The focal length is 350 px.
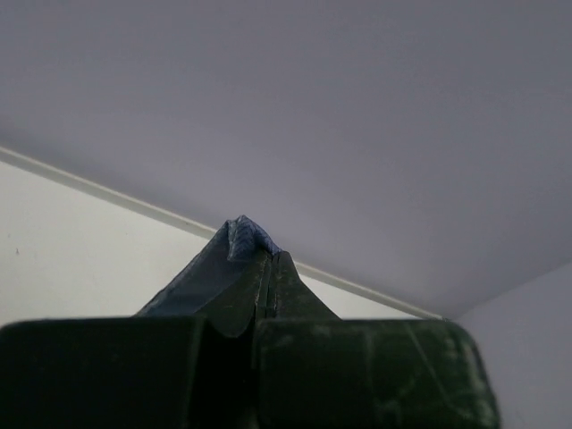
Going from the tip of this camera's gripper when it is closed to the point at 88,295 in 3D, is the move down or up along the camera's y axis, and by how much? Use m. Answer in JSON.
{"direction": "down", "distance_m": 0.086}

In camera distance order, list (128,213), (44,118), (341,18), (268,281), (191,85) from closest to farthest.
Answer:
(268,281) < (341,18) < (191,85) < (44,118) < (128,213)

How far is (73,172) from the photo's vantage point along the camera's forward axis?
1.855 ft

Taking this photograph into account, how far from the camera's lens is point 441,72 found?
0.46 m

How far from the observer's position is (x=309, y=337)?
3.3 centimetres

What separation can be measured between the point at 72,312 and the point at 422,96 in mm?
547

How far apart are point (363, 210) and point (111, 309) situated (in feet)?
1.44

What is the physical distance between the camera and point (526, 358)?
2.537 ft

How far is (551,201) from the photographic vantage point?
0.63 m

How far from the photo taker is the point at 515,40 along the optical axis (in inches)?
16.89

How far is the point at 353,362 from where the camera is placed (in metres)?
0.03

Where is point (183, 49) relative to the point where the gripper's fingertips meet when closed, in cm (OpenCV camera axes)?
(-12.5, -22.8, 28.3)

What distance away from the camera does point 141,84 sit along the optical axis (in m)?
0.46

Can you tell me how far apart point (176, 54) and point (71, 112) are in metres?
0.18

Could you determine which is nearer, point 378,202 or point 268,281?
point 268,281

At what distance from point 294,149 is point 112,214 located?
0.32 metres

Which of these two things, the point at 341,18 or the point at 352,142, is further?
the point at 352,142

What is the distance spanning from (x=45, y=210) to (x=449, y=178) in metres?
0.64

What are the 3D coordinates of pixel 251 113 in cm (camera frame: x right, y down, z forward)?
(-5.3, -15.1, 49.7)

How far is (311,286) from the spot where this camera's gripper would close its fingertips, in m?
0.60

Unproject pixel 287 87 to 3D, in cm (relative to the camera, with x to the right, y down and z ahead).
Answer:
(-0.2, -17.8, 47.0)

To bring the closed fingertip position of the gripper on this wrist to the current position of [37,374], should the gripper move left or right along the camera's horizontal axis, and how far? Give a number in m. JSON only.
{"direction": "left", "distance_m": 0.016}

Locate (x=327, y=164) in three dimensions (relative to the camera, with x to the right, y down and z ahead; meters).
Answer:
(0.063, -0.088, 0.565)

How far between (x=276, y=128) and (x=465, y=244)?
0.47 m

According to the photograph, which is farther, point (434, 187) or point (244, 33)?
point (434, 187)

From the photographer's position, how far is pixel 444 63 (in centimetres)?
44.8

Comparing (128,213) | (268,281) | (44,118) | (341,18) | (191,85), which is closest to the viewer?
(268,281)
